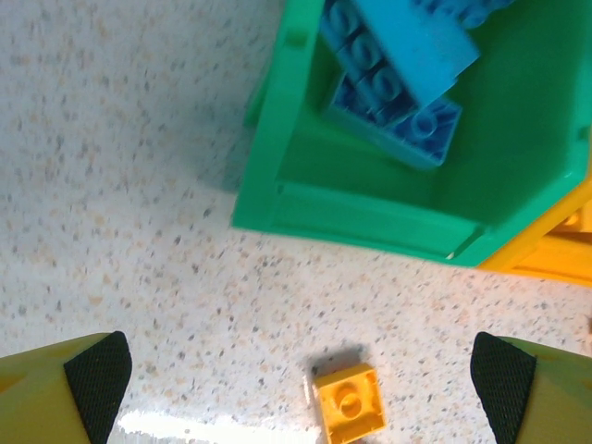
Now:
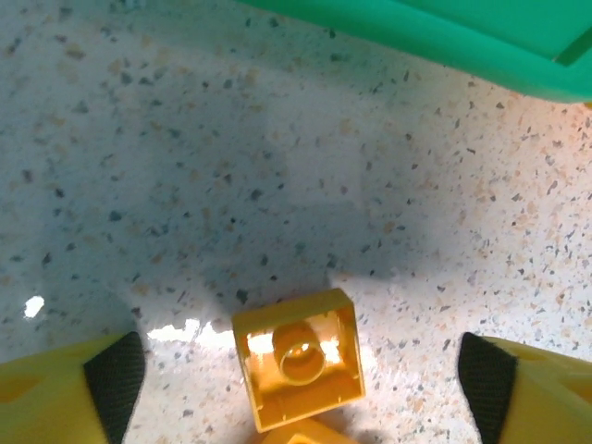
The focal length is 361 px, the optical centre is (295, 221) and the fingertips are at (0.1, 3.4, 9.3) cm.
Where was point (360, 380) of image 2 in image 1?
[382, 416]
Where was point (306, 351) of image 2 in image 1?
[351, 401]
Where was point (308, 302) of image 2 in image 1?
[351, 371]
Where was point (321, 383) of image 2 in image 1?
[360, 422]
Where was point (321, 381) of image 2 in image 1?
[360, 420]
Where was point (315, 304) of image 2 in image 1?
[355, 371]
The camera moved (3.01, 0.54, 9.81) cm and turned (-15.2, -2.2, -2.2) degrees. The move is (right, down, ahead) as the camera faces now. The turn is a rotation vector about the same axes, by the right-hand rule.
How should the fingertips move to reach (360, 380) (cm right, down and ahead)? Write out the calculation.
In image 1: (382, 416)
Lens distortion: small
Without the rotation = (382, 416) rotated by (15.2, 2.2, 2.2) degrees = (382, 310)
Parallax in y = 310 - 380 = -70 px
Pixels from centre = 310 - 221 = 89 px
Depth = (focal length * move down - pixels from centre * move ahead) / parallax = (361 * 0.54 - 89 * 9.81) / (-70) = (194.94 - 873.09) / (-70) = -678.15 / (-70) = 9.7 cm
Right of the camera = (x - centre x) * depth / focal length = (360 - 295) * 9.7 / 361 = 1.7 cm
Down from the camera = (y - centre y) * depth / focal length = (380 - 221) * 9.7 / 361 = 4.3 cm
Offset = (right, down, depth) - fingertips = (1.7, 4.3, 9.7) - (0.1, 3.4, 9.3) = (1.6, 0.9, 0.4) cm
Between the fingers? yes
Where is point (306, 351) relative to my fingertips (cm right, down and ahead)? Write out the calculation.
In image 1: (351, 401)
Lens distortion: small
Without the rotation = (351, 401) rotated by (15.2, 2.2, 2.2) degrees = (355, 296)
Parallax in y = 296 - 351 = -55 px
Pixels from centre = 296 - 221 = 75 px
Depth = (focal length * move down - pixels from centre * move ahead) / parallax = (361 * 0.54 - 75 * 9.81) / (-55) = (194.94 - 735.75) / (-55) = -540.81 / (-55) = 9.8 cm
Right of the camera = (x - centre x) * depth / focal length = (306 - 295) * 9.8 / 361 = 0.3 cm
Down from the camera = (y - centre y) * depth / focal length = (351 - 221) * 9.8 / 361 = 3.5 cm
Offset = (right, down, depth) - fingertips = (0.3, 3.5, 9.8) - (0.1, 3.4, 9.3) = (0.2, 0.1, 0.5) cm
Between the fingers? yes
